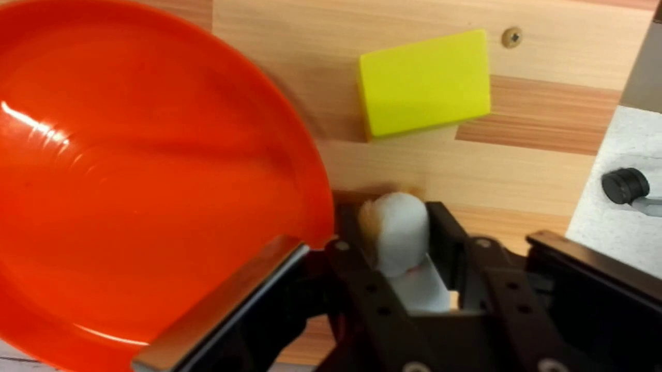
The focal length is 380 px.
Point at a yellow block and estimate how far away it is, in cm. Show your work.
Location: (427, 84)
Opposite edges: (360, 98), (488, 72)
Size in pixels = sqrt((488 - 360)**2 + (98 - 72)**2) = 131 px
Actual size ~ 4.3 cm
Distance from the camera = focal length * actual size / size in pixels = 380 * 4.3 / 131 = 12.5 cm
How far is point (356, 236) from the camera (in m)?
0.142
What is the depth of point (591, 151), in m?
0.167
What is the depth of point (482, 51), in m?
0.124
